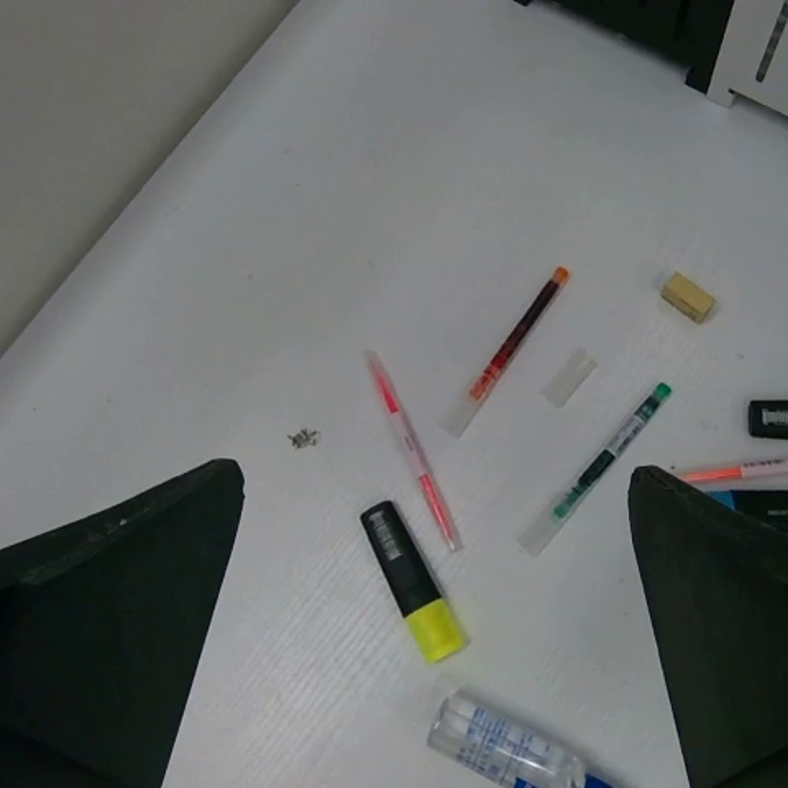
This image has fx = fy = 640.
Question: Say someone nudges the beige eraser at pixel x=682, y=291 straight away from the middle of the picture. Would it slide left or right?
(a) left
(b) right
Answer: b

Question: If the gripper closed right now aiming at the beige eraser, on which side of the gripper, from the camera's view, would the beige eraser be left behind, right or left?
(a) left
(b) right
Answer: b

